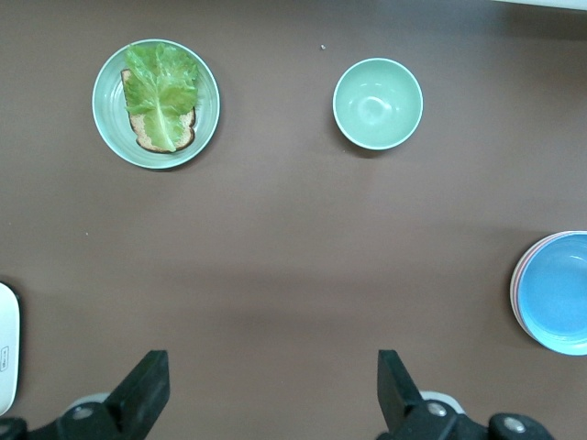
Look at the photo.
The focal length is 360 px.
Along the viewing direction, how far away is the blue plate at pixel [553, 281]?
Answer:
roughly 58.3 cm
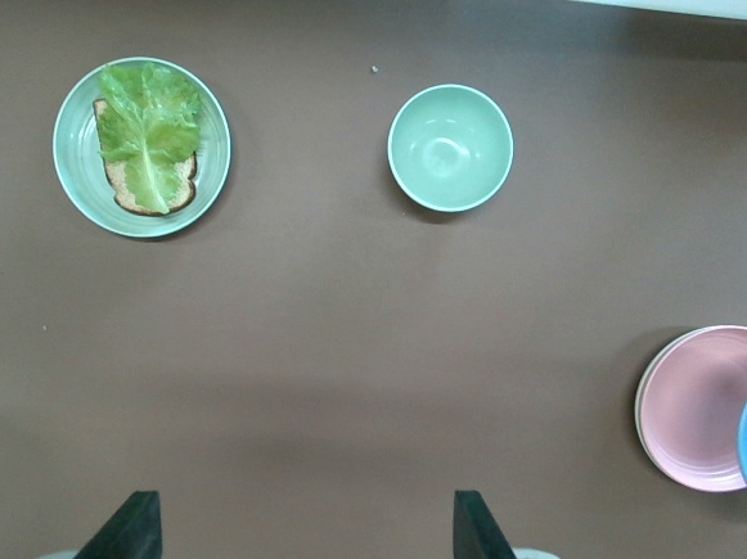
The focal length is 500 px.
Along the viewing direction, how far away is the pink plate?
Answer:
roughly 58.6 cm
